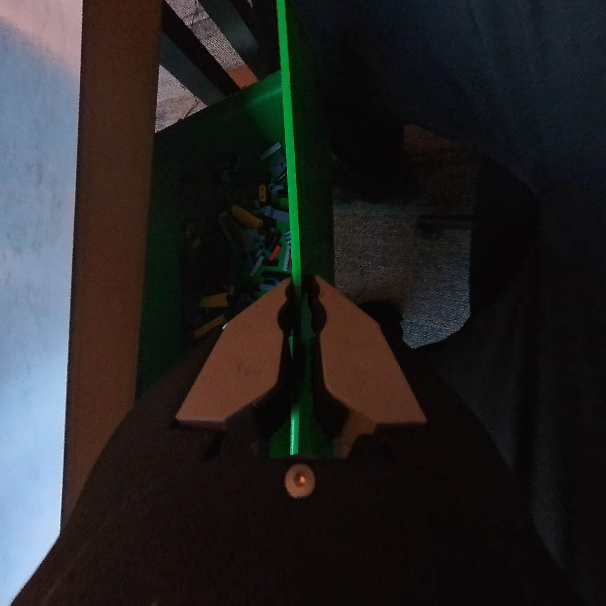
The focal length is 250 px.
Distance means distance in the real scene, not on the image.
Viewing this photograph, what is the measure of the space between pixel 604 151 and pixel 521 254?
0.107 metres

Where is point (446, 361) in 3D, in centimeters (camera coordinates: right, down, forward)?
(11.5, 4.7, 20.5)

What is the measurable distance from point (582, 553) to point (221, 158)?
342 mm

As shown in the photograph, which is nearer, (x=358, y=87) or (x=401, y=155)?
(x=358, y=87)

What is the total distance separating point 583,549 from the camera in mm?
127

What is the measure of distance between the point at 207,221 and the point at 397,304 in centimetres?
58.0

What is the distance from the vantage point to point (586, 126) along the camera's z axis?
0.432 feet

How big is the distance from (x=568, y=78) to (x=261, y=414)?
0.212 m

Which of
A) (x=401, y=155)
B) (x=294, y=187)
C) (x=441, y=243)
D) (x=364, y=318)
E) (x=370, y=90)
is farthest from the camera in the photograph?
(x=441, y=243)

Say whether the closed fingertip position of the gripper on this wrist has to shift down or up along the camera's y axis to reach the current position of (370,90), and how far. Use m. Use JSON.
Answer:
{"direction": "up", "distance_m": 0.161}

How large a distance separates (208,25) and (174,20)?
634mm

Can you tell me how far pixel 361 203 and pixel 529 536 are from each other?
759 mm

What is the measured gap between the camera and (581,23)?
4.54 inches

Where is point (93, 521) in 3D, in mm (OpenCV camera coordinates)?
(-39, 41, 47)

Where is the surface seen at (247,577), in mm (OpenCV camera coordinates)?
(-9, 42, 39)

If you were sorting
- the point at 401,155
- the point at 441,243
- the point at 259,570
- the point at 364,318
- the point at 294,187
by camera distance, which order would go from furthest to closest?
the point at 441,243
the point at 401,155
the point at 294,187
the point at 364,318
the point at 259,570

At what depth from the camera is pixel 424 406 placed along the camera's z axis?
0.068 metres

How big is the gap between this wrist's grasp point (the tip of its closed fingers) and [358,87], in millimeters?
185

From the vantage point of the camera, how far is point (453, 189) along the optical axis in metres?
0.631

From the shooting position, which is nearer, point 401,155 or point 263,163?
point 263,163

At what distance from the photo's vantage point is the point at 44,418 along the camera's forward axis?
121 millimetres

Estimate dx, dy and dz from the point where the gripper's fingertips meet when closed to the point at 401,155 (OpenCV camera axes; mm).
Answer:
(210, -300, 390)

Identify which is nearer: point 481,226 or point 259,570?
point 259,570

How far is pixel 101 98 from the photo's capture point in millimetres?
108

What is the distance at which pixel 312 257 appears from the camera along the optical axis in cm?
13.9

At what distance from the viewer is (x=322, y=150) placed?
6.85 inches

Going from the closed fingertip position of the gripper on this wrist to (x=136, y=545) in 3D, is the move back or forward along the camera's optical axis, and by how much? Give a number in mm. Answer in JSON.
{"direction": "back", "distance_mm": 110}
